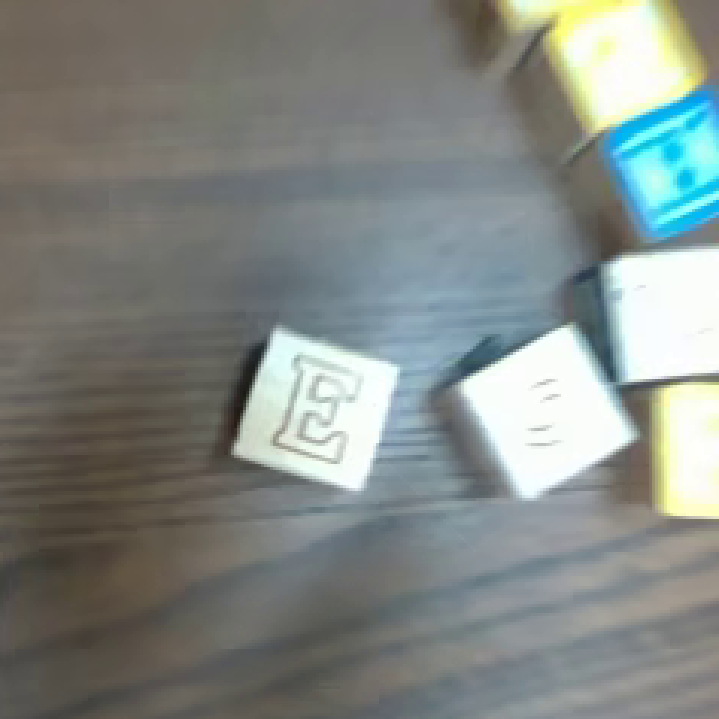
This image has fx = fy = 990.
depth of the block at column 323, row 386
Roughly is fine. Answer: 22 cm or so.
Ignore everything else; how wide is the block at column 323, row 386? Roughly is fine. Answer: roughly 3 cm
